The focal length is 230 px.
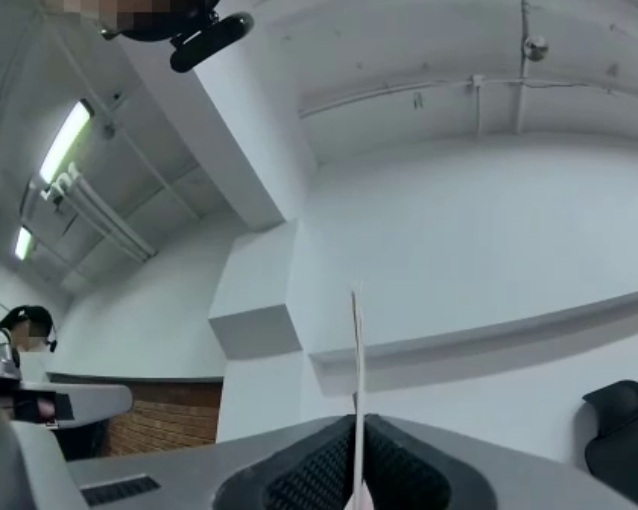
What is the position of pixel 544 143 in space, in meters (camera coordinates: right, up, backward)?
(1.709, 1.012, -1.270)

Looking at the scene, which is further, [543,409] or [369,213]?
[369,213]

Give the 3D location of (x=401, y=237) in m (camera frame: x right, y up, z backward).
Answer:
(0.409, 0.097, -1.111)

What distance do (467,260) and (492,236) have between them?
212 millimetres

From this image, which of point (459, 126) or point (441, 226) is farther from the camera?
point (459, 126)

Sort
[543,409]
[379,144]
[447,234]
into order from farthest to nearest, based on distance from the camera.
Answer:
[379,144] > [447,234] > [543,409]

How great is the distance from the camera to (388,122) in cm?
172.3

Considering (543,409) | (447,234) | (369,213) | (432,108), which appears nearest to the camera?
(543,409)

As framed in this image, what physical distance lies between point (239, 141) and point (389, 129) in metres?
1.31

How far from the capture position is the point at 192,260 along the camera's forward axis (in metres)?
1.94

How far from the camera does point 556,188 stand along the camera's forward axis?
93.9 cm

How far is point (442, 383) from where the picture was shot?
712 millimetres

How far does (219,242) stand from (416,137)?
6.023 ft

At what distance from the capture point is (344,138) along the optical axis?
187.8 cm

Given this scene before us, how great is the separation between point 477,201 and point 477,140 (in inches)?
34.30

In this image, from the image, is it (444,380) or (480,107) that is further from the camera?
(480,107)

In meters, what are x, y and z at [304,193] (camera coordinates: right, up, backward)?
(-0.105, 0.430, -1.641)

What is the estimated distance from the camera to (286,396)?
2.474 ft

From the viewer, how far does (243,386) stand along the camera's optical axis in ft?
2.83

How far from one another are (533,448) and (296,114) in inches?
95.63

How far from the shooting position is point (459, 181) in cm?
126.1

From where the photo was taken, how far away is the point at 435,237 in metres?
1.03

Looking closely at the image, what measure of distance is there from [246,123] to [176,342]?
130.2cm
